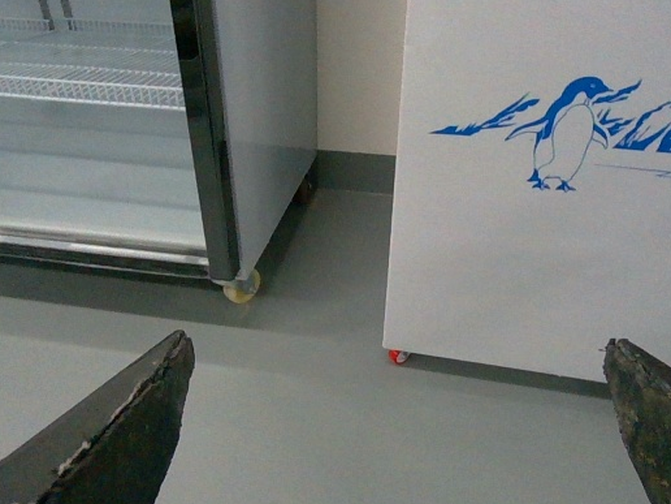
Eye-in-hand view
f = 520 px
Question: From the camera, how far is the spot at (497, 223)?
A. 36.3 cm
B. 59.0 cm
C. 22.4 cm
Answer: B

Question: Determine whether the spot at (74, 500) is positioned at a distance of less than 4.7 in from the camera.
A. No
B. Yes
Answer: B

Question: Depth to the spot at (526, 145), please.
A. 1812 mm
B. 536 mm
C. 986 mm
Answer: B

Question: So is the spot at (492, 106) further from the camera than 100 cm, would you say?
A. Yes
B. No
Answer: B

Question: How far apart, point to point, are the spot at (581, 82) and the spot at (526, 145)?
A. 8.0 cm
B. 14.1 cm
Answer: A

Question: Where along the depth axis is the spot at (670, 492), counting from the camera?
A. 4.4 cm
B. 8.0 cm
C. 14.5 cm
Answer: B

